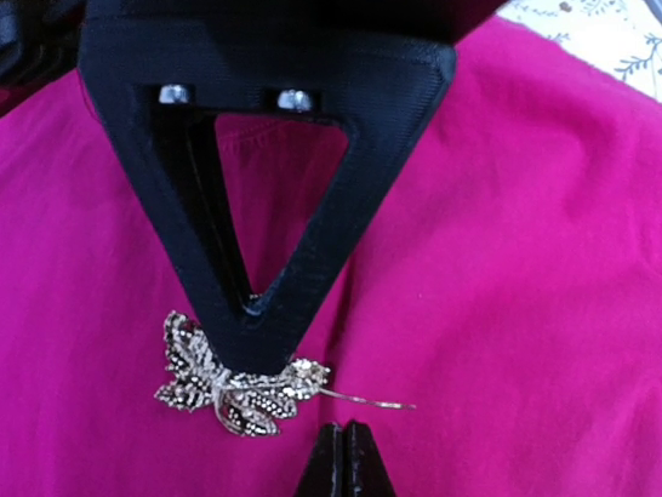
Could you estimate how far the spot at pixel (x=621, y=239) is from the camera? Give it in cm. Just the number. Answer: 10.5
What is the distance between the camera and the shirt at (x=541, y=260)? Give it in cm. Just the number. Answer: 10.7
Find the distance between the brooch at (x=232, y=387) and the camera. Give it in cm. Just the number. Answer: 10.5
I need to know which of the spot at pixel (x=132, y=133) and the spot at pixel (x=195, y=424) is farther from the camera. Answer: spot at pixel (x=195, y=424)
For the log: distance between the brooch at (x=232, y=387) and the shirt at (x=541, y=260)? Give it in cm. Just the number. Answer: 9.2
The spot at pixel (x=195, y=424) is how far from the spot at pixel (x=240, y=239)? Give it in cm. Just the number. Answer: 5.6
